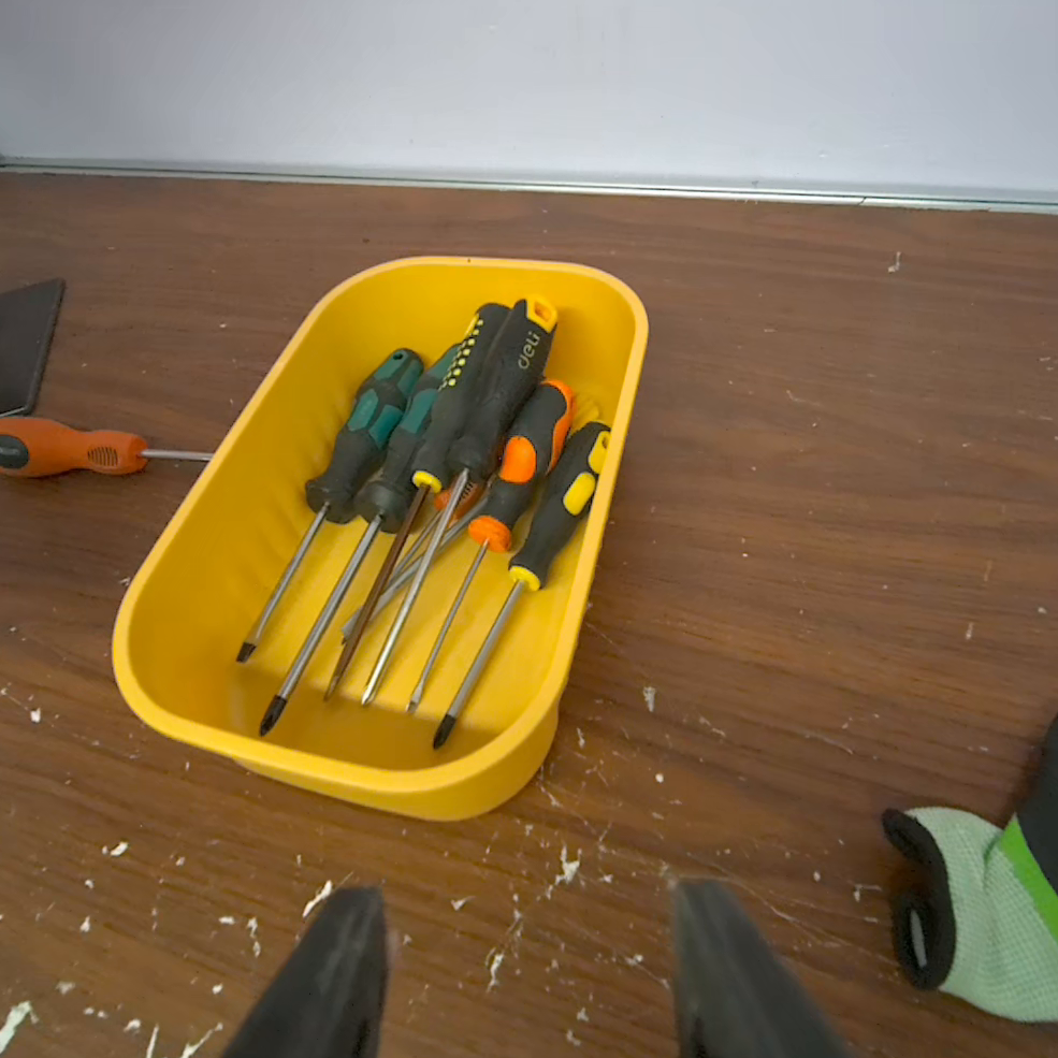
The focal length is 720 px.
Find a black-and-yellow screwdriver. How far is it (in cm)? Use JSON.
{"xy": [546, 551], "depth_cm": 32.2}
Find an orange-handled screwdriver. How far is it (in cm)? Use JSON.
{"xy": [24, 448], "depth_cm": 40.2}
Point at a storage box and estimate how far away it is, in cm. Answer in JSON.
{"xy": [331, 354], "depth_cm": 37.5}
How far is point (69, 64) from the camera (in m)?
0.615
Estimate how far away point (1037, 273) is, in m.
0.413
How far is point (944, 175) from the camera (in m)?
0.462
